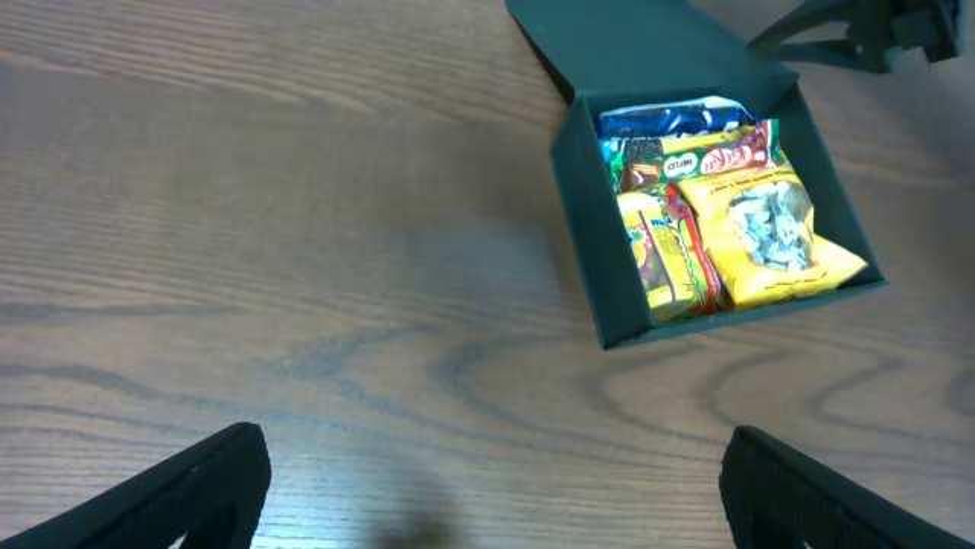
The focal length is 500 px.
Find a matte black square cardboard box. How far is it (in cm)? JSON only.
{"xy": [631, 52], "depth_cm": 44.8}
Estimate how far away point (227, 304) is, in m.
0.359
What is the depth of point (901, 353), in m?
0.434
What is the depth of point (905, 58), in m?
0.551
